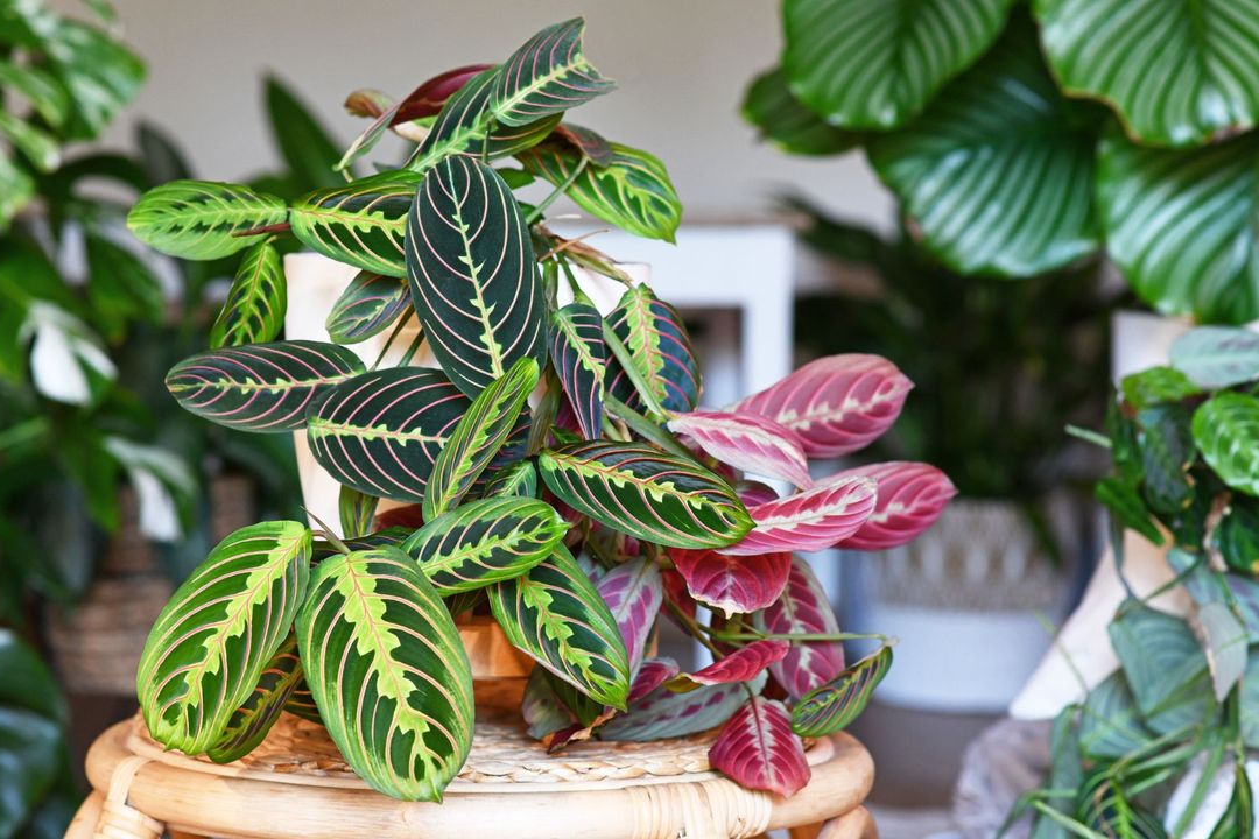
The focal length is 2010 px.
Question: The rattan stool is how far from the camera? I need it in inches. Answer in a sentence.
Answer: Its depth is about 37.5 inches.

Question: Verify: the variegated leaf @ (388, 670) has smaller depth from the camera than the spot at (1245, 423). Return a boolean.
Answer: True

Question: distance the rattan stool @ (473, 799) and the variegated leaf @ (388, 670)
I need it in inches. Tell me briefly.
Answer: 4.1 inches

